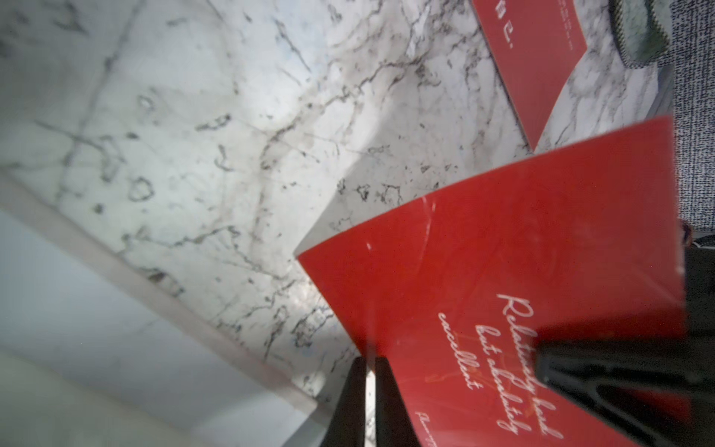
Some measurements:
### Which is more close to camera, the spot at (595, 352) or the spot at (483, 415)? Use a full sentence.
For the spot at (595, 352) versus the spot at (483, 415), closer to the camera is the spot at (595, 352).

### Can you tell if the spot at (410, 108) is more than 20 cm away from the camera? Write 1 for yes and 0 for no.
0

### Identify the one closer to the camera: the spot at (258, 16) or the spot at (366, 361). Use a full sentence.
In this photo, of the spot at (258, 16) and the spot at (366, 361), the one closer to the camera is the spot at (258, 16).

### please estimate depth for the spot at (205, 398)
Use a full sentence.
Relative to the camera, the spot at (205, 398) sits at a depth of 6.3 cm.

